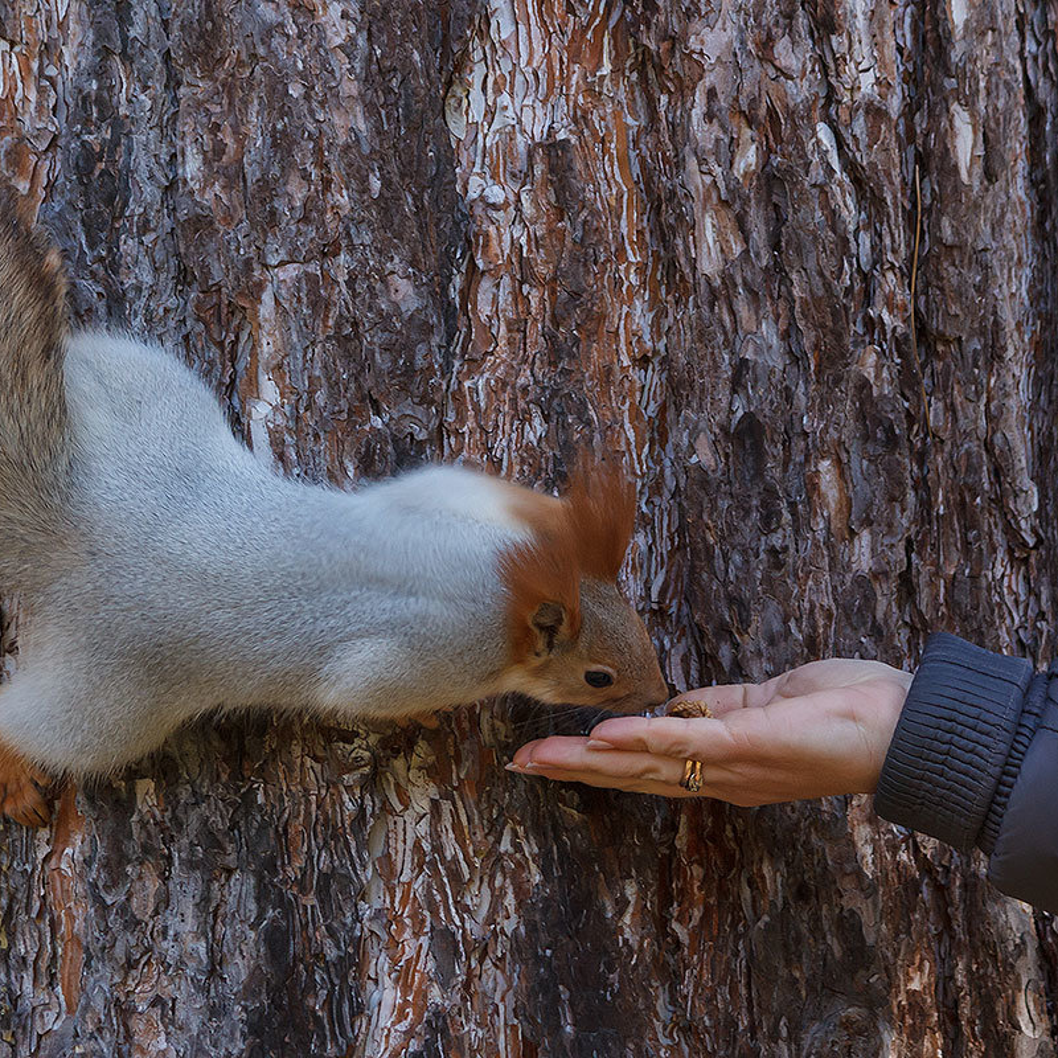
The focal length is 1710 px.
Euclidean the ribbed knit cuff at (952, 741)–pixel (575, 527) (inches):
7.0
distance camera to the squirrel (inches):
28.4
the ribbed knit cuff distance from lens (inches):
27.5
